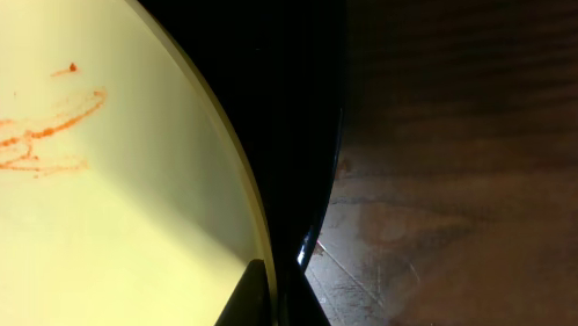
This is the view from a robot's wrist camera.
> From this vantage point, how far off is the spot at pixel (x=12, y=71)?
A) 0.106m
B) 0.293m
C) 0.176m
A) 0.106m
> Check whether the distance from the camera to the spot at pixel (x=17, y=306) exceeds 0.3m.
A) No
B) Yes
A) No
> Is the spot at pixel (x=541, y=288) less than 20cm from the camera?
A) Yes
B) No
A) Yes
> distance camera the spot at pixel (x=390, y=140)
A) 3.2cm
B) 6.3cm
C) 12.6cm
C) 12.6cm
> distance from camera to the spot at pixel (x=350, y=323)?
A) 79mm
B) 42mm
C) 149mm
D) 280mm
C) 149mm
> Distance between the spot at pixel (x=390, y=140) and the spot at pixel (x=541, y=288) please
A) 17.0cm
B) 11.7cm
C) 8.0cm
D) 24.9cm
C) 8.0cm
